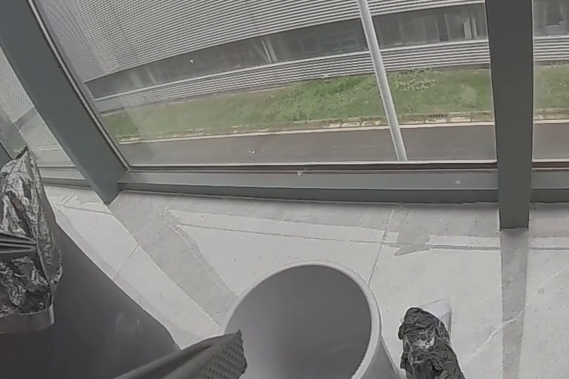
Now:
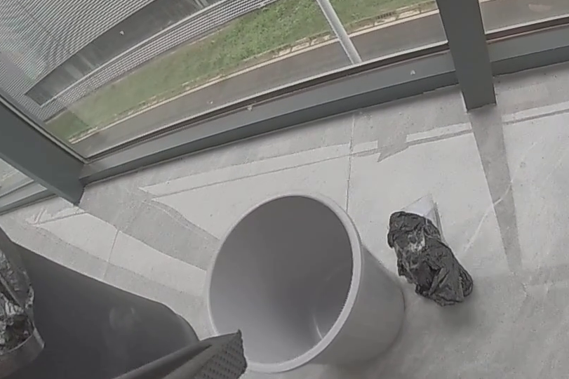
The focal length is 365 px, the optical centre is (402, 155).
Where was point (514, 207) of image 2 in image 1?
[524, 329]
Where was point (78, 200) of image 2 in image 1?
[109, 200]
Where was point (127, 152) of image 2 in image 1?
[171, 175]
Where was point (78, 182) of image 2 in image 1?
[116, 185]
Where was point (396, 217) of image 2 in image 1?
[412, 312]
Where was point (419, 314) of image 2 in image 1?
out of view
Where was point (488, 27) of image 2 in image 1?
[535, 155]
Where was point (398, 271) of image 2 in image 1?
[400, 363]
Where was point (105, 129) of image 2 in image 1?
[151, 142]
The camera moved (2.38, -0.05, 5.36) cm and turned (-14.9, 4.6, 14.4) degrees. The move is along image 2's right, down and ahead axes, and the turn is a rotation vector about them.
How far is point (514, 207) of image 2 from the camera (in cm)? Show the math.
In image 1: (524, 329)
Lens distortion: too large to triangulate
Estimated depth: about 60.4 cm
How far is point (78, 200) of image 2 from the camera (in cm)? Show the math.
In image 1: (109, 200)
Lens distortion: too large to triangulate
Estimated depth: about 110.4 cm
